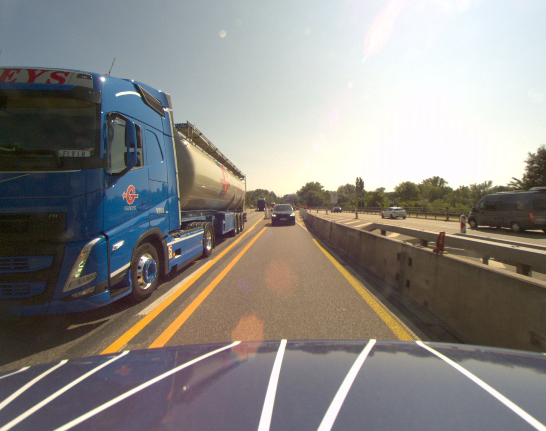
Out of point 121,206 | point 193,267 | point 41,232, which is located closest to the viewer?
point 41,232

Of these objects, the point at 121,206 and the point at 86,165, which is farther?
the point at 121,206

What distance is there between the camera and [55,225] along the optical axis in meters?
3.28

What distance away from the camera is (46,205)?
3276mm

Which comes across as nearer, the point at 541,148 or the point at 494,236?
the point at 494,236

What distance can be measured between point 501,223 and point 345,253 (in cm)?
1482

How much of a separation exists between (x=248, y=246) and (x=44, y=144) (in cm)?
702

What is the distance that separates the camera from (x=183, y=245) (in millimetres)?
6170

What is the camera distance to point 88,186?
3357 mm

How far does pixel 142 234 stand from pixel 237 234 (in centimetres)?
972

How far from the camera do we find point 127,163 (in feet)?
12.0

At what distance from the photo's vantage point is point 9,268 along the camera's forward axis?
10.9 ft

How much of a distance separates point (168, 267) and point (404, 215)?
29.9 m

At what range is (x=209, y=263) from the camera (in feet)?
26.3

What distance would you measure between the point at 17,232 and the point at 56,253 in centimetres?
64

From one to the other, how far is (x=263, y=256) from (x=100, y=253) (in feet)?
18.5

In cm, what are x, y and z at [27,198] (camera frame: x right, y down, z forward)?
(-292, -20, 328)

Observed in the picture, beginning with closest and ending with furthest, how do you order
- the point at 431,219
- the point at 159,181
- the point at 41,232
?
1. the point at 41,232
2. the point at 159,181
3. the point at 431,219

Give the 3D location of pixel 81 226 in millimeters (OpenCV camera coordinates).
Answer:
(-2319, 127, 3322)

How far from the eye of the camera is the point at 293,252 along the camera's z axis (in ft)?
29.9

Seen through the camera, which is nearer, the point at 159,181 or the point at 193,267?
the point at 159,181

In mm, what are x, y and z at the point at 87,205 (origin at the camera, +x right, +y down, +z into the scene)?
(-2283, -130, 3350)

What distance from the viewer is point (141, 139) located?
14.7 feet
